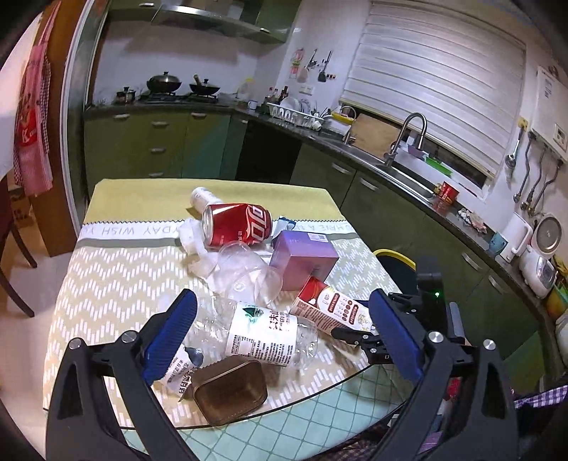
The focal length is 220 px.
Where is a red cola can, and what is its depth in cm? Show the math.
Location: (236, 223)
Opposite edges: (203, 229), (271, 218)
Span in pixels = sqrt((271 - 203)^2 + (229 - 218)^2) = 69 px
True span: about 11.3 cm
Distance = focal length * true span / span in pixels = 220 * 11.3 / 69 = 36.0 cm
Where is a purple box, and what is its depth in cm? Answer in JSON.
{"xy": [301, 259], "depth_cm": 28.8}
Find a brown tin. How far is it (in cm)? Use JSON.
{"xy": [230, 388], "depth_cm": 17.6}
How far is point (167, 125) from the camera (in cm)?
137.3
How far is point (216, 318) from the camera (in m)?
0.253
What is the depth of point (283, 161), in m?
1.379
